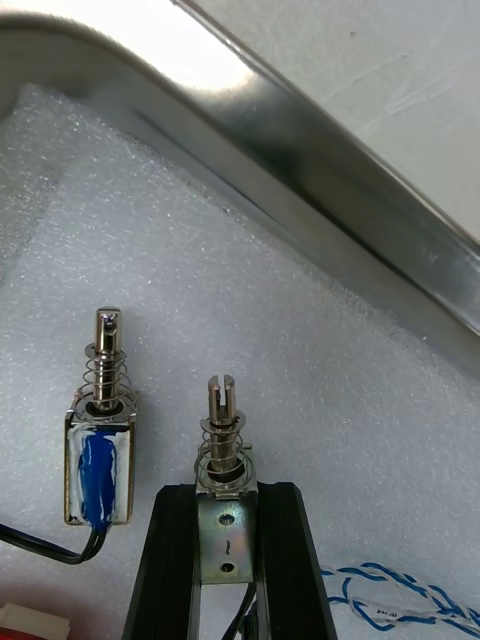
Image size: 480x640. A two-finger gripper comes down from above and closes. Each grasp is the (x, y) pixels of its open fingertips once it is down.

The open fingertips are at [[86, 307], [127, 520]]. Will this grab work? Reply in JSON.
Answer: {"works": false, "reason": "slips"}

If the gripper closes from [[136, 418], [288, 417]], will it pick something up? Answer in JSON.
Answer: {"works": false, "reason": "finger_hits_object"}

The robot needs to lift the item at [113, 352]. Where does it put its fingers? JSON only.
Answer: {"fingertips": [[33, 446], [184, 454]]}

